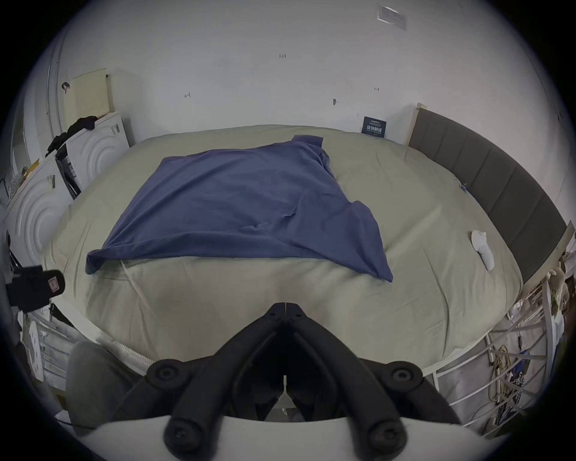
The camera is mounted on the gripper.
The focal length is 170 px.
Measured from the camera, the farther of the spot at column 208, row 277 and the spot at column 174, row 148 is the spot at column 174, row 148.
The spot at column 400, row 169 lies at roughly 53.8 cm from the camera.
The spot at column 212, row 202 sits 34.7 cm from the camera.
